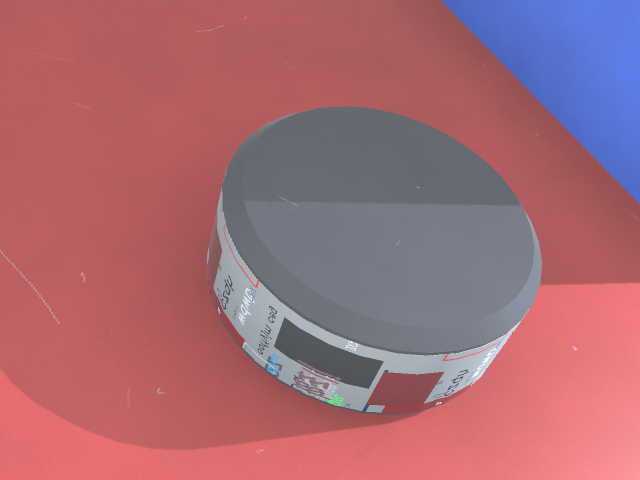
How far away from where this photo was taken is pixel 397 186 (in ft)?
0.665

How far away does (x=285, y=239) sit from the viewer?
18.0cm

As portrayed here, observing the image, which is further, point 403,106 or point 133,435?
point 403,106

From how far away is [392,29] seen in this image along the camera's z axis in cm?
32.6

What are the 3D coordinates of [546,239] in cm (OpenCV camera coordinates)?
(7.5, 0.0, 25.9)

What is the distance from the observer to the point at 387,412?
0.191 meters

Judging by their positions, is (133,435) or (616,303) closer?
(133,435)

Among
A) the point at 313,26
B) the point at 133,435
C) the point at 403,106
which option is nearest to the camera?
the point at 133,435

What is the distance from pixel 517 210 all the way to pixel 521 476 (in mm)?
68

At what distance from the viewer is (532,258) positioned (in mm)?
197

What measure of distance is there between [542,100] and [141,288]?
189 mm

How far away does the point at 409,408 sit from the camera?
0.629 feet

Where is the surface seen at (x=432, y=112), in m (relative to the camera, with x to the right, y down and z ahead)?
(0.042, -0.048, 0.292)

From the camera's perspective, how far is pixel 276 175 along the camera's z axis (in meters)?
0.194

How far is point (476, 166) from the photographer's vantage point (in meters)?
0.217

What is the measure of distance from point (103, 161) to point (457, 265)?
4.36 inches

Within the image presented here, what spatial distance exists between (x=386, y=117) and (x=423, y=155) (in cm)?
1.7

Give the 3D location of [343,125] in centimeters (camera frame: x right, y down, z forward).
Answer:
(0.6, -3.2, 21.5)

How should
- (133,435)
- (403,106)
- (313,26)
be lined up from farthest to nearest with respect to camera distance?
(313,26), (403,106), (133,435)

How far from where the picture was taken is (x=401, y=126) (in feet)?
0.725

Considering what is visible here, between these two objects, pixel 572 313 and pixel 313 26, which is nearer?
pixel 572 313

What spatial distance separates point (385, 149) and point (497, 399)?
74 millimetres

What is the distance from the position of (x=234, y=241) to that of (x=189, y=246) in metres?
0.040
